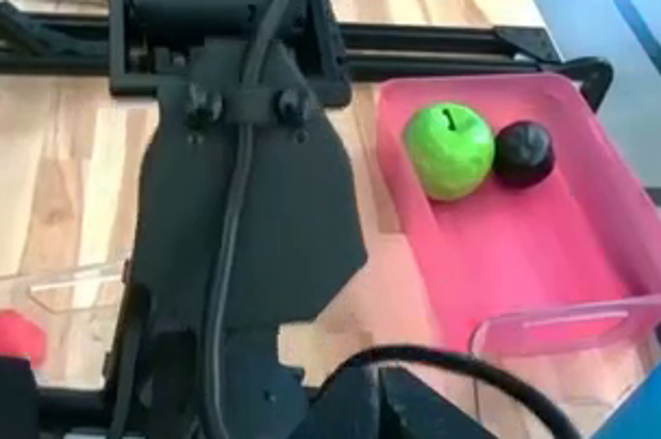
<question>Does the green apple span more than 3.2 cm in width? Write 1 for yes and 0 for no.</question>
<answer>1</answer>
<question>Going by the photo, to move the green apple to where the pink tray at (555, 246) is, would you go right or left?</question>
<answer>Right</answer>
<question>Say whether the pink tray at (555, 246) appears up or down from the green apple in the image.</question>
<answer>Down</answer>
